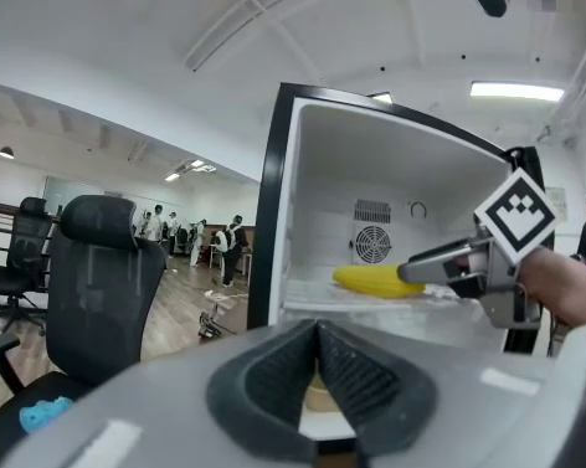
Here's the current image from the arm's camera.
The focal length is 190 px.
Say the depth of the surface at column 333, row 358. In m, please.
0.088 m

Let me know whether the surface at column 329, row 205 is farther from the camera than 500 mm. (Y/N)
N

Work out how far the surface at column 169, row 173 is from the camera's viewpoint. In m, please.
4.308 m

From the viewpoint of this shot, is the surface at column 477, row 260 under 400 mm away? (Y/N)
Y

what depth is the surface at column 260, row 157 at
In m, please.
3.531 m

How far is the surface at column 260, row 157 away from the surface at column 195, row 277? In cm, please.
273.9 cm

